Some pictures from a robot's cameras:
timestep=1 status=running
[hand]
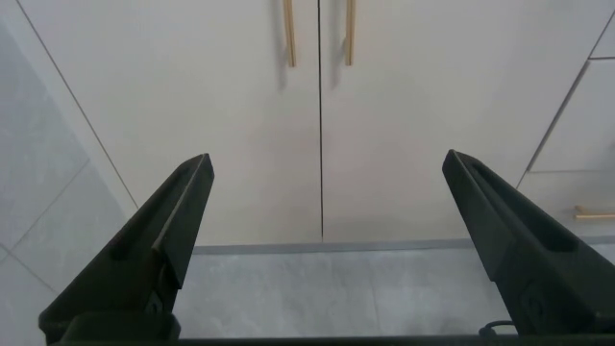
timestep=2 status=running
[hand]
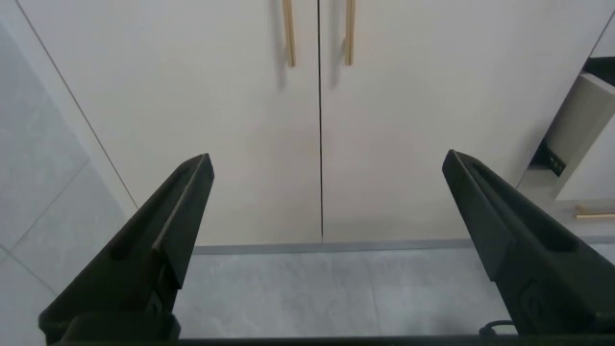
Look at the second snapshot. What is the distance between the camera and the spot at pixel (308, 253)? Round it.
78 centimeters.
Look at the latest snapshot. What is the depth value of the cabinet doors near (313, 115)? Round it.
48 centimeters.
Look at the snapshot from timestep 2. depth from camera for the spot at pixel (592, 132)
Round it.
43 centimeters.
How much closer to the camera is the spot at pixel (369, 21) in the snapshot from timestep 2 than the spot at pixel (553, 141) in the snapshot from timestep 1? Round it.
12 centimeters.
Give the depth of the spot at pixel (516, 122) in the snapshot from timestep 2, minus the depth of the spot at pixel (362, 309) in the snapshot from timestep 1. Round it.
-19 centimeters.
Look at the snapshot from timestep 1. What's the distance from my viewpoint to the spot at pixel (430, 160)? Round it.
54 centimeters.
